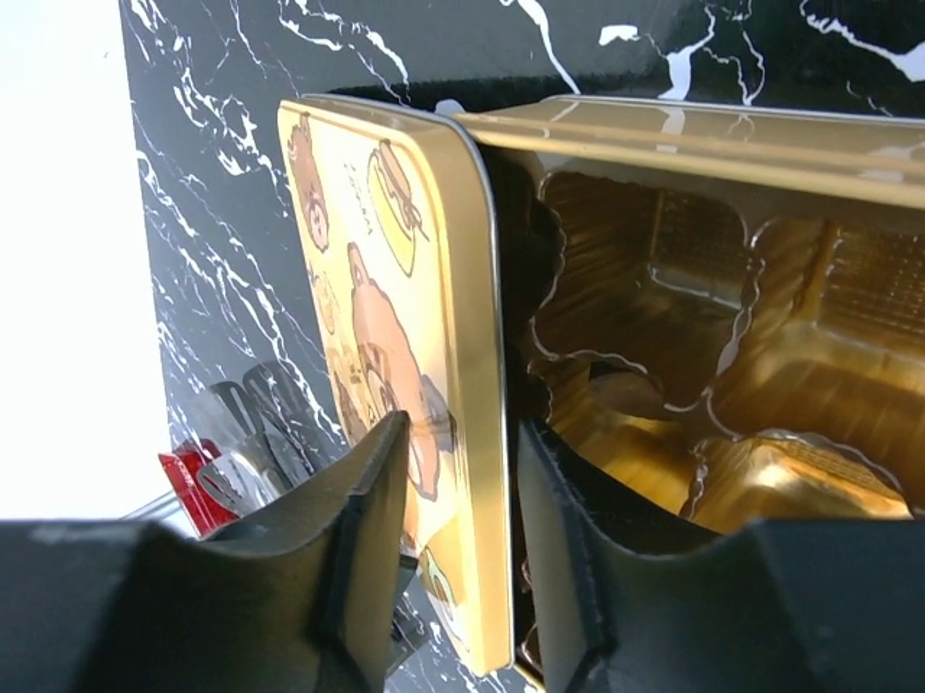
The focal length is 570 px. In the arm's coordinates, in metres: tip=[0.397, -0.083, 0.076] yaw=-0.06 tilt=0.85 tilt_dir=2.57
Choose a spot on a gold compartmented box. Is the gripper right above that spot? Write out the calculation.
Gold compartmented box: at (701, 273)
Where the gripper would land: (461, 426)
Gap right in the image ~ 0.032 m
Gap up in the image ~ 0.035 m
Image right, in the arm's axes = (cos(yaw), sin(yaw)) = (cos(-0.06), sin(-0.06)) = (0.998, -0.060)
Image up, in the arm's axes = (-sin(yaw), cos(yaw)) = (0.060, 0.998)
Move = gap right * image right + gap up * image up = 0.032 * (0.998, -0.060) + 0.035 * (0.060, 0.998) = (0.034, 0.033) m
New position = tip + move = (0.397, -0.083) + (0.034, 0.033) = (0.431, -0.050) m
Length of the move = sqrt(0.034**2 + 0.033**2) = 0.047 m
Lined up (within 0.02 m)? 0.047 >= 0.02, so no
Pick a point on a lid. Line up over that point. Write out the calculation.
Lid: at (386, 179)
Where the gripper would land: (461, 426)
Gap right in the image ~ -0.021 m
Gap up in the image ~ 0.061 m
Image right, in the arm's axes = (cos(yaw), sin(yaw)) = (cos(-0.06), sin(-0.06)) = (0.998, -0.060)
Image up, in the arm's axes = (-sin(yaw), cos(yaw)) = (0.060, 0.998)
Move = gap right * image right + gap up * image up = -0.021 * (0.998, -0.060) + 0.061 * (0.060, 0.998) = (-0.017, 0.062) m
New position = tip + move = (0.397, -0.083) + (-0.017, 0.062) = (0.380, -0.021) m
Length of the move = sqrt((-0.017)**2 + 0.062**2) = 0.064 m
Already lined up (within 0.02 m)? 0.064 >= 0.02, so no
